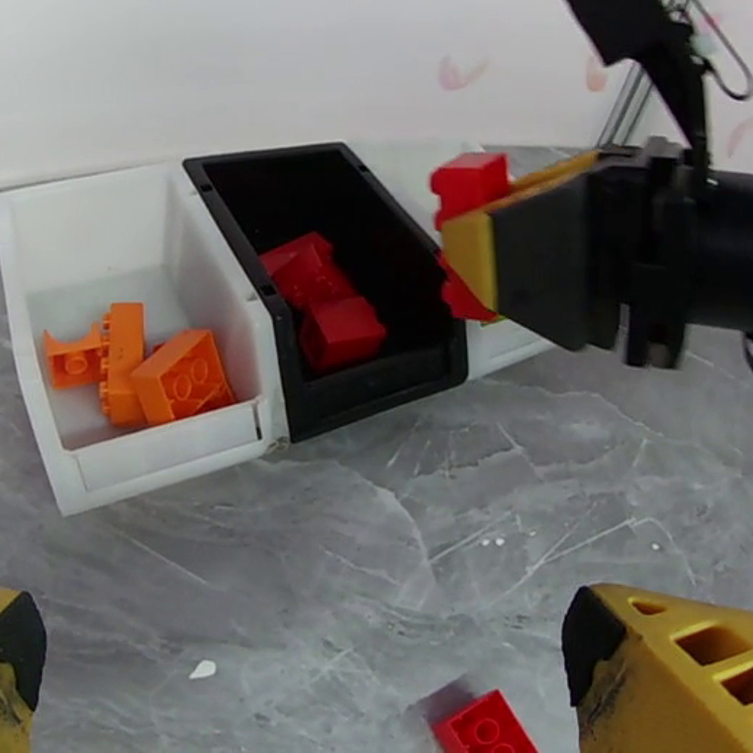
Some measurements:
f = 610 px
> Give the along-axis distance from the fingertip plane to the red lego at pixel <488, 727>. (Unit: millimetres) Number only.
58
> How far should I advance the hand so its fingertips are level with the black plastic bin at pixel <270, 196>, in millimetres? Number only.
348
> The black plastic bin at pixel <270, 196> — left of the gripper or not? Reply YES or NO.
YES
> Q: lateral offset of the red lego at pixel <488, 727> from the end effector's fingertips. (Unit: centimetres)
8.3 to the right
